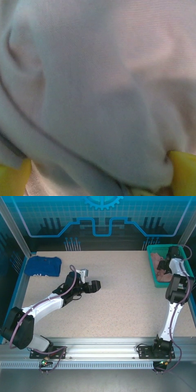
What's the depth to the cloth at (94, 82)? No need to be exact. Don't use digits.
Seven centimetres
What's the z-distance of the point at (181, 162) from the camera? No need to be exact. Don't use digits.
Eight centimetres
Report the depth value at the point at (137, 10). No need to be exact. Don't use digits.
Eight centimetres
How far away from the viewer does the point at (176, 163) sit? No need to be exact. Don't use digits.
Eight centimetres
